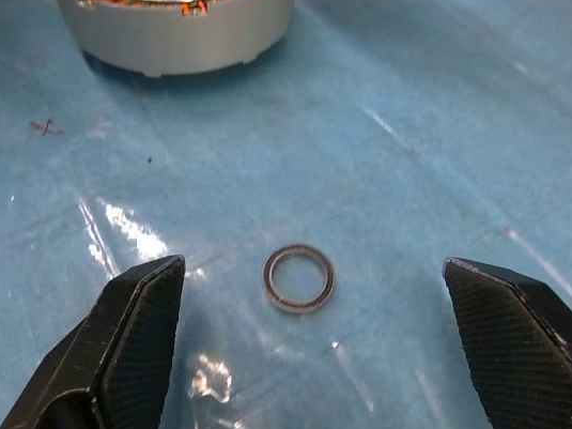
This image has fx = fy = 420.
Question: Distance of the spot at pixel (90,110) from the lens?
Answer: About 15.5 cm

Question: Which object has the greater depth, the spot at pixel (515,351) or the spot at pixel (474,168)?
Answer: The spot at pixel (474,168)

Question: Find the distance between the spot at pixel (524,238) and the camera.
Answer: About 13.4 cm

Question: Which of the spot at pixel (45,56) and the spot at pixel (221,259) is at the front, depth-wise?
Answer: The spot at pixel (221,259)

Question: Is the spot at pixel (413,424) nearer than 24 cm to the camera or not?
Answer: Yes

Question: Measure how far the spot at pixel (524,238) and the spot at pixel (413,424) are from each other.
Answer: About 7.0 cm

